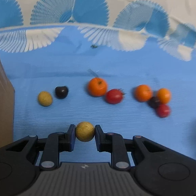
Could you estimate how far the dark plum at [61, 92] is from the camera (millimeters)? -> 229
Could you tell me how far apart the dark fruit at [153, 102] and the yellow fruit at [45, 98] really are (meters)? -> 0.224
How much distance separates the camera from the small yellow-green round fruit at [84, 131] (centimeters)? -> 12.8
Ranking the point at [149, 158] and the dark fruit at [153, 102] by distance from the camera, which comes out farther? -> dark fruit at [153, 102]
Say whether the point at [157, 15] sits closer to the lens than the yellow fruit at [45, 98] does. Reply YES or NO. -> NO
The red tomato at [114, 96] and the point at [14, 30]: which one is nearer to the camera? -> red tomato at [114, 96]
